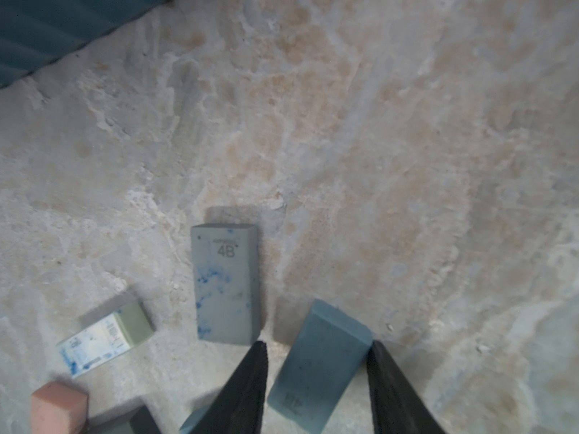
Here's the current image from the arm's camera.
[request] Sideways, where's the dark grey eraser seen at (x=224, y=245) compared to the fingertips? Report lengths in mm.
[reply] It's 37 millimeters left.
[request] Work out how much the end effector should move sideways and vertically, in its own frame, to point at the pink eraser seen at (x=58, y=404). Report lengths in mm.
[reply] Move 130 millimeters left and 44 millimeters down.
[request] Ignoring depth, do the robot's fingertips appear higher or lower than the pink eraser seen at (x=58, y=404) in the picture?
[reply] In the picture, the robot's fingertips appear higher than the pink eraser seen at (x=58, y=404).
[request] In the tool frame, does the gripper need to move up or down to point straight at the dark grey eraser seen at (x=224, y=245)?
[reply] Shift up.
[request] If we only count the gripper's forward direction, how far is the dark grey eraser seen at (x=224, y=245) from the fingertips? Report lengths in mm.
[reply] 16 millimeters forward.
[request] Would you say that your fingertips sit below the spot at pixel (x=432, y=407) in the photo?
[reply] Nope.
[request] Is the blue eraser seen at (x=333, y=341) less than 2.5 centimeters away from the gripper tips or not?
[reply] Yep
